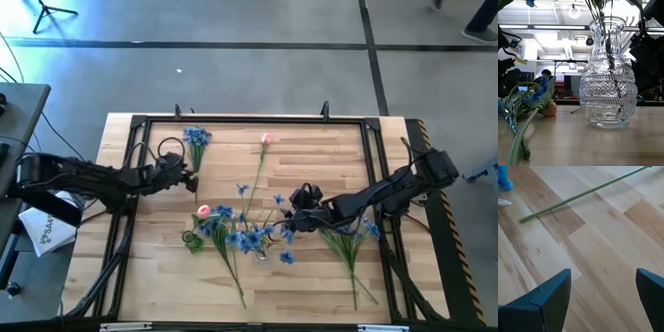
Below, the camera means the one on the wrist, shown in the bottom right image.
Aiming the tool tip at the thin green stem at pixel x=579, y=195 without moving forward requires 1.1 in left and 2.1 in up.
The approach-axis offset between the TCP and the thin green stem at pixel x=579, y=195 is 5.0 in.
